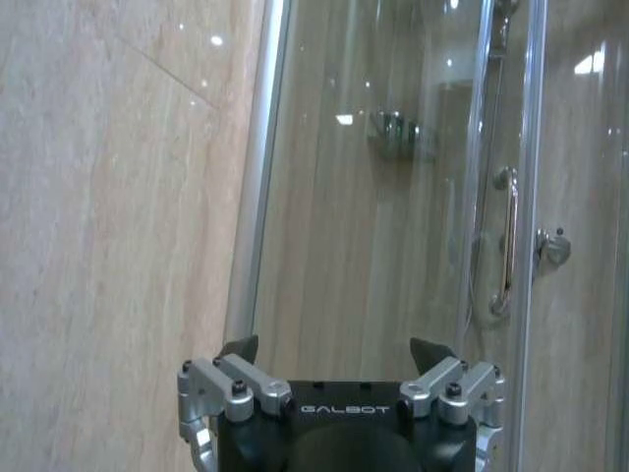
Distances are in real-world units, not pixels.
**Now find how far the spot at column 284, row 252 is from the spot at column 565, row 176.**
~73.2 centimeters.

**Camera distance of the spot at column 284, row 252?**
~54.5 centimeters.

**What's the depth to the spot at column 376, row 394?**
~13.0 centimeters.

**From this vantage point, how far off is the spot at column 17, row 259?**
~29.6 centimeters.

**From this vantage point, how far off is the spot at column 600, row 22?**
~81.1 centimeters.

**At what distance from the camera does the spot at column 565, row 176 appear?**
~79.6 centimeters.

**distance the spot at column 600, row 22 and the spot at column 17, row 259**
~119.7 centimeters.

